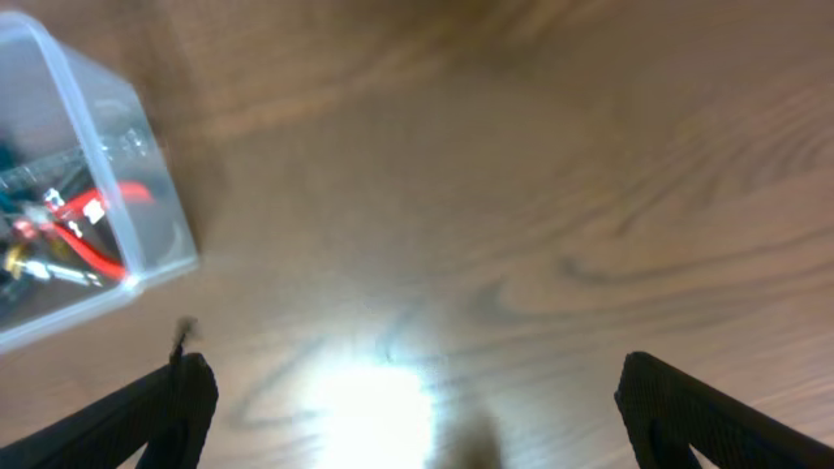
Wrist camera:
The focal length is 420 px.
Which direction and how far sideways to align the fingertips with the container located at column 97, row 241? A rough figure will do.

left by 26 cm

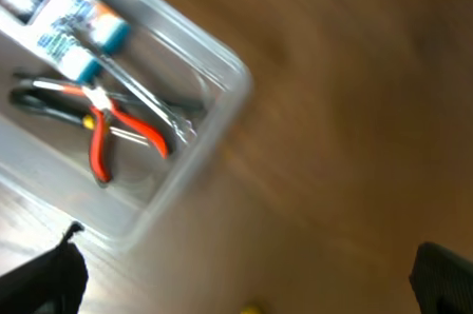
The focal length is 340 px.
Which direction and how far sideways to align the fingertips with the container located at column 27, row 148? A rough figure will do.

left by 23 cm

